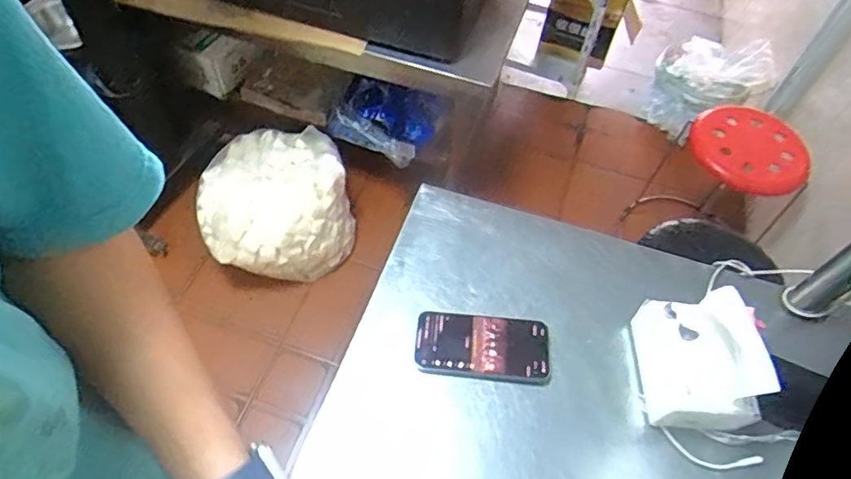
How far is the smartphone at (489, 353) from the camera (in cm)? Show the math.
Edges: (415, 341), (549, 354)
True size across the view ~ 14.5 cm
Size in the image = sqrt((549 - 415)**2 + (354 - 341)**2) = 135 px
Focal length ~ 580 px
Distance = focal length * true size / size in the image = 580 * 14.5 / 135 = 62.3 cm
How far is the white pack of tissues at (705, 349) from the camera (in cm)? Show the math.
Edges: (636, 364), (773, 364)
True size across the view ~ 13.8 cm
Size in the image = 773 - 636 = 137 px
Distance = focal length * true size / size in the image = 580 * 13.8 / 137 = 58.4 cm
